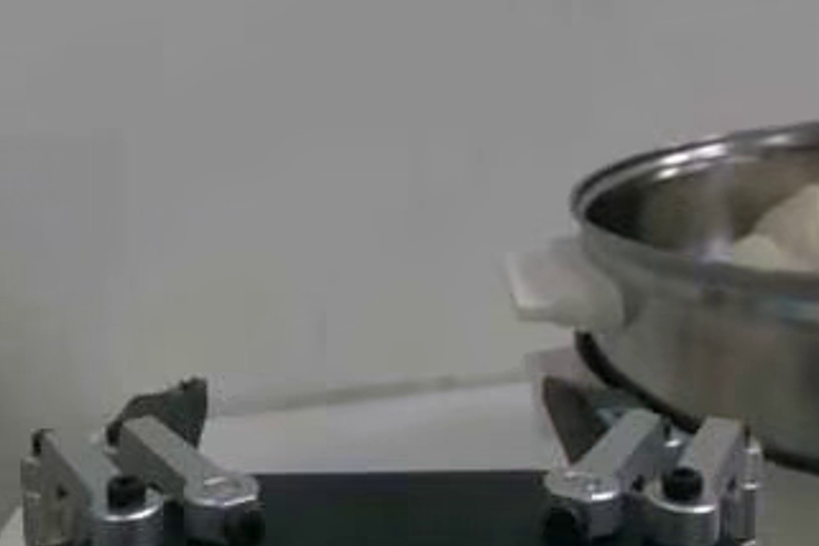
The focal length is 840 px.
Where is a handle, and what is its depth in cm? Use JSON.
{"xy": [562, 294], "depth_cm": 36.7}
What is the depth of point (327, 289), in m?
0.719
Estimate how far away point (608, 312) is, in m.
0.355
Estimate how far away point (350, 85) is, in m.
0.679
